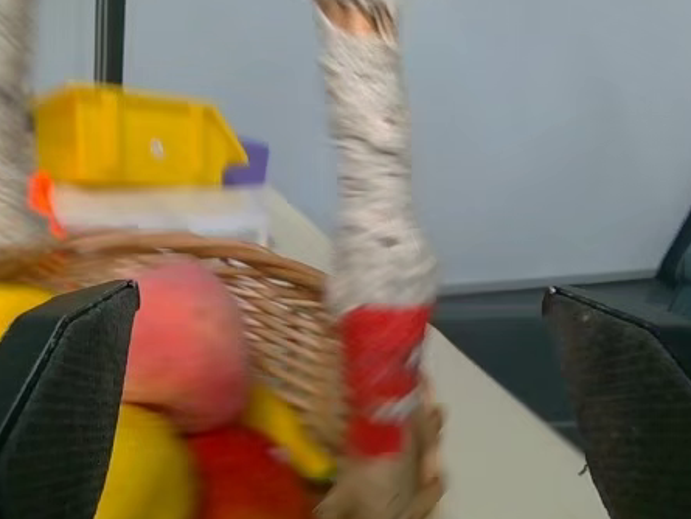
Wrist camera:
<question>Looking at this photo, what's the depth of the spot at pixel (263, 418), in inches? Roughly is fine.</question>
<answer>10 inches</answer>
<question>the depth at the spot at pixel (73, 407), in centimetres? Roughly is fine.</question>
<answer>7 centimetres</answer>
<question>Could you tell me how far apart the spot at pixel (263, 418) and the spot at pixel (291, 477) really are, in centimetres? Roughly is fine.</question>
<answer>3 centimetres</answer>
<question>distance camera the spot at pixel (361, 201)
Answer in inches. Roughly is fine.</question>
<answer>5 inches</answer>
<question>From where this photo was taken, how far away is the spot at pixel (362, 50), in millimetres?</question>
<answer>124 millimetres</answer>
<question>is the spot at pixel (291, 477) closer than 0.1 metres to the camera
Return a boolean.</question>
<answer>false</answer>
